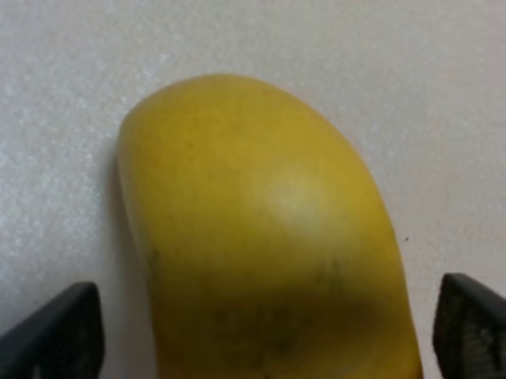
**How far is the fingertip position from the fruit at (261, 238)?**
Approx. 0.040 metres

